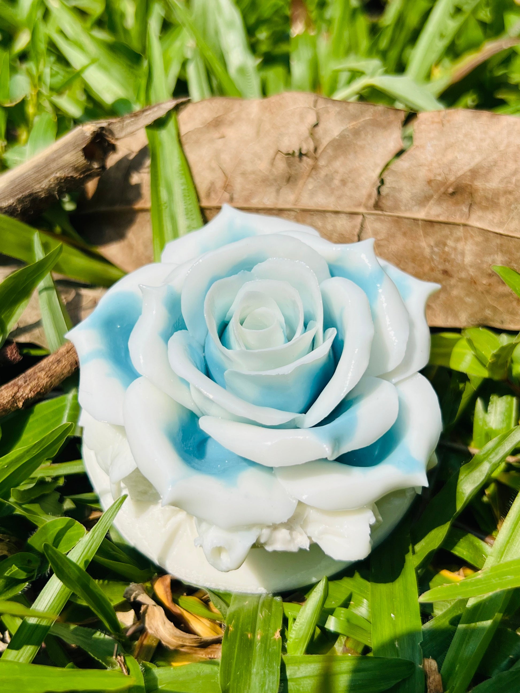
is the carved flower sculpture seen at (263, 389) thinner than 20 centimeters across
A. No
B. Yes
B
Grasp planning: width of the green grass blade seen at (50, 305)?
0.5 centimeters
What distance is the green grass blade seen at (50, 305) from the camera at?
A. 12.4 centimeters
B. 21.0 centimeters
B
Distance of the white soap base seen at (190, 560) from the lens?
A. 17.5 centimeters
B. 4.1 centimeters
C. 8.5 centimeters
A
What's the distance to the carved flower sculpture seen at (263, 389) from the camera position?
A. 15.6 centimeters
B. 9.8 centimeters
A
